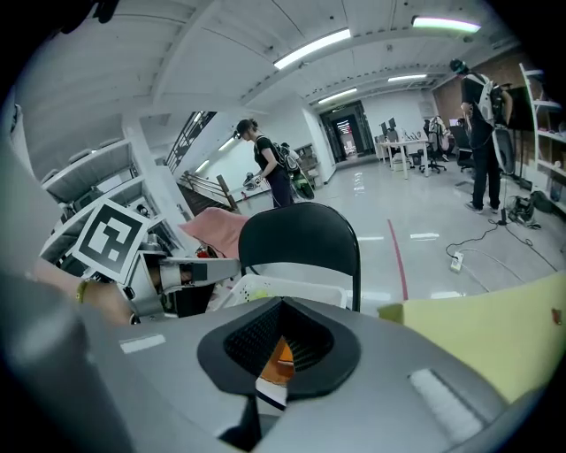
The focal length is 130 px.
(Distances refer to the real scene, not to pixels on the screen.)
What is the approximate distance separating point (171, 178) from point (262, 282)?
4092mm

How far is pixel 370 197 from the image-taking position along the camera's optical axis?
1985mm

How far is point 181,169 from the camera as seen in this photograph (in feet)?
15.752

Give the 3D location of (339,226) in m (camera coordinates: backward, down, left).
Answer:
(-0.315, -0.011, -0.136)

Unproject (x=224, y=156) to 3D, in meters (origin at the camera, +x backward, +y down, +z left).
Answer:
(-4.611, -2.932, 2.336)

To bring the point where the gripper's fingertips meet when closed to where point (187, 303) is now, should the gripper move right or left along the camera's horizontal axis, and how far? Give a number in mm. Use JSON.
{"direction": "left", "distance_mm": 120}

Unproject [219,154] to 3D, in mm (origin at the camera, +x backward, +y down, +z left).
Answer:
(-4641, -3060, 2559)

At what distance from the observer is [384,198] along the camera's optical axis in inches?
70.42

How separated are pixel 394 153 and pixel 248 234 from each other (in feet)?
14.611

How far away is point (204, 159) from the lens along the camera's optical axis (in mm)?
4859

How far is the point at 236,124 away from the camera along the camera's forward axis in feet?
11.439

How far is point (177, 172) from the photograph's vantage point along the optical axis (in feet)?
16.080

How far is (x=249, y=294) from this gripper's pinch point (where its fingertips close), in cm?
40.8

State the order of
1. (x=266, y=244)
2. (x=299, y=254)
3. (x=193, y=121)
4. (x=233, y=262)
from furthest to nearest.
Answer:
(x=193, y=121) > (x=266, y=244) > (x=299, y=254) > (x=233, y=262)

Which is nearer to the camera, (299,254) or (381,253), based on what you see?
(299,254)

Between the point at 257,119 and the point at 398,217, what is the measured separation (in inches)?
178.17

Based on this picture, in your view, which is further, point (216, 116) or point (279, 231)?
point (216, 116)

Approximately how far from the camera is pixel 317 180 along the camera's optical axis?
366.0 centimetres

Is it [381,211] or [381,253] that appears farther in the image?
[381,211]

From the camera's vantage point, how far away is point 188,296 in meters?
0.143

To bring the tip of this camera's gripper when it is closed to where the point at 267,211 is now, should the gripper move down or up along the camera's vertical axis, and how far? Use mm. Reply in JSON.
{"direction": "up", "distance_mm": 116}

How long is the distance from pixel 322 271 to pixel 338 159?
5694 millimetres

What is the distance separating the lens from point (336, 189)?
3.013m

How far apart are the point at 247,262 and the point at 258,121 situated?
4673mm

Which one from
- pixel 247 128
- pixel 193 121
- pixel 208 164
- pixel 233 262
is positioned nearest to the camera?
pixel 233 262

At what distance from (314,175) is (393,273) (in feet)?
10.382

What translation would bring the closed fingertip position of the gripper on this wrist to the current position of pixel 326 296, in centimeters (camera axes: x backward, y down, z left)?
(-20.4, 11.4, -11.6)
